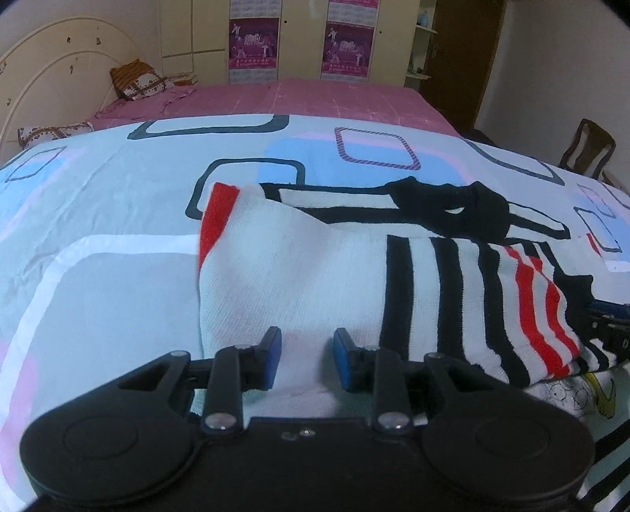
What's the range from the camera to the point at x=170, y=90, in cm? 141.2 cm
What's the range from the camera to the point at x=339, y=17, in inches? 63.6 in
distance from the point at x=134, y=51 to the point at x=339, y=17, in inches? 59.3 in
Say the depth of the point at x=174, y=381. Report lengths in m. 0.073 m
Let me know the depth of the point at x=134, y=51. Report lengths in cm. 124.2 cm
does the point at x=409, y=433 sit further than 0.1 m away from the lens no
